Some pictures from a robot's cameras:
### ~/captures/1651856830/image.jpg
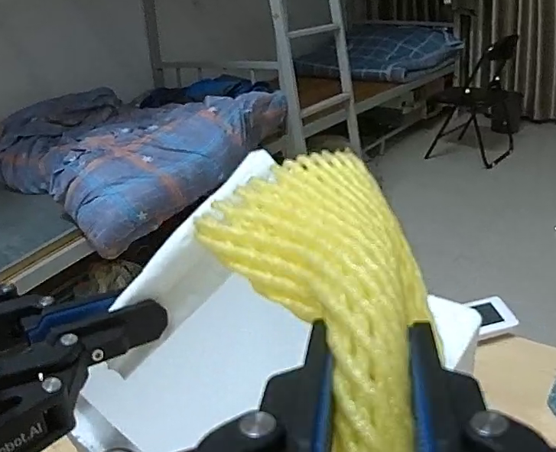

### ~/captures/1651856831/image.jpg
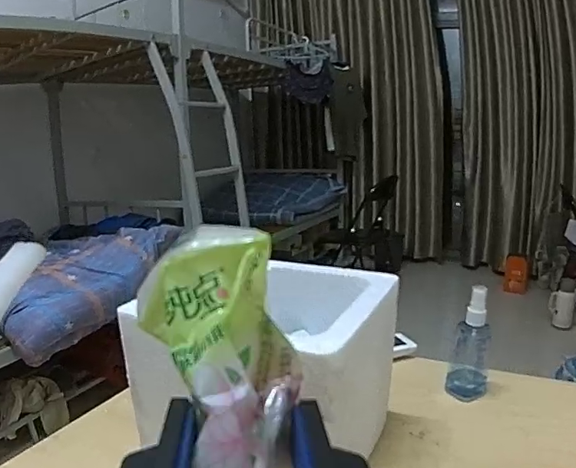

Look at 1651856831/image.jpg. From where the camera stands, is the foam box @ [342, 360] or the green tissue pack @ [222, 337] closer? green tissue pack
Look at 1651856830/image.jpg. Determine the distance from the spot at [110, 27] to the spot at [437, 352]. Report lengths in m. 2.46
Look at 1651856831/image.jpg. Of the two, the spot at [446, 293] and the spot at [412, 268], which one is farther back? spot at [412, 268]
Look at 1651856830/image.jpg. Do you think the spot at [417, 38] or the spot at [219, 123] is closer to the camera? spot at [219, 123]
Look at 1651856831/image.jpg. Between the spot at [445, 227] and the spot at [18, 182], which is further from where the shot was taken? spot at [445, 227]
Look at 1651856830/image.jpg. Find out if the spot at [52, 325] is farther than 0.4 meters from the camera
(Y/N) N
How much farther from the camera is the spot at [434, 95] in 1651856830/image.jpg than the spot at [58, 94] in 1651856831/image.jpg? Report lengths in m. 0.56
